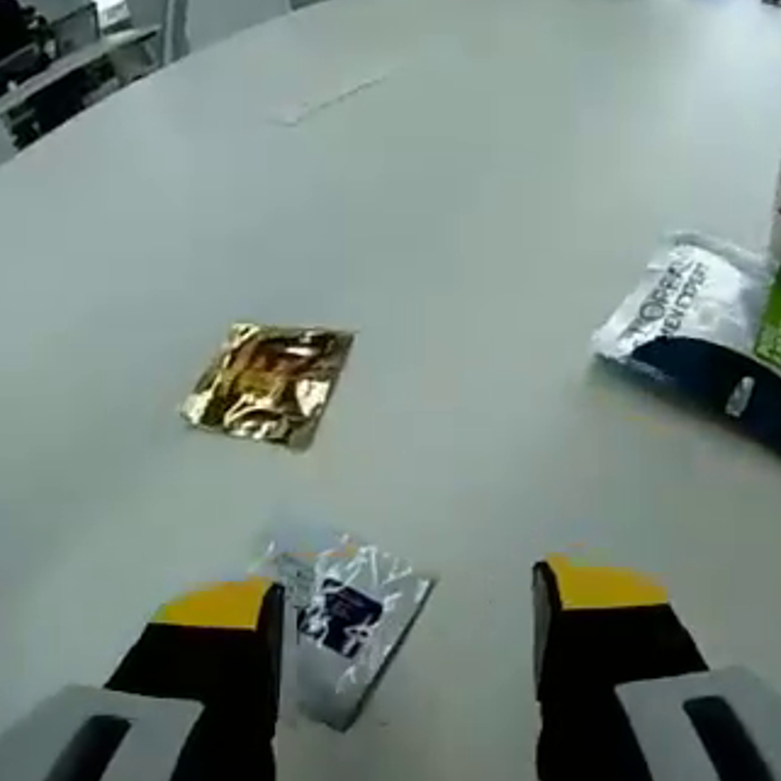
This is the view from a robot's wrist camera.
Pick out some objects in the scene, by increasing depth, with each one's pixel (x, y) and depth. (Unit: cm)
1. silver plastic packet: [351, 602]; 15.2 cm
2. gold foil packet: [266, 383]; 22.4 cm

